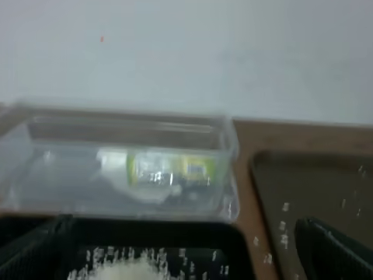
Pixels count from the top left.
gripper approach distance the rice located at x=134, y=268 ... 4.1 in.
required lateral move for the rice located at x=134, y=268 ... Left.
